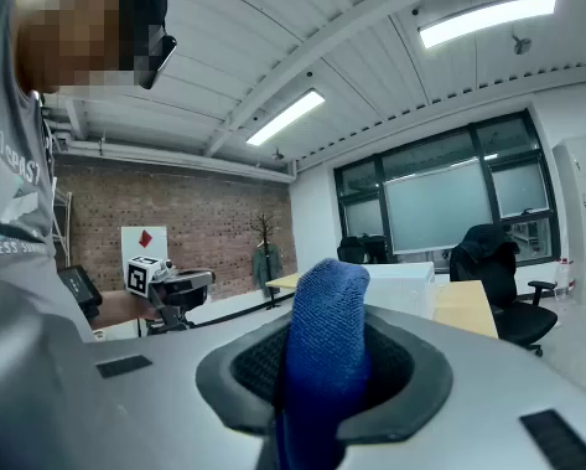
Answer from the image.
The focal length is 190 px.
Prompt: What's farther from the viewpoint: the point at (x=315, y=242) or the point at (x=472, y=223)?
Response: The point at (x=315, y=242).

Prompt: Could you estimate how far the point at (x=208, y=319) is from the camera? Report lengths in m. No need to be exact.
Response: About 2.9m.

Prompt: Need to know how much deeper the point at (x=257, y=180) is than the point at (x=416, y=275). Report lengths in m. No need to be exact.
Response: About 3.1m.

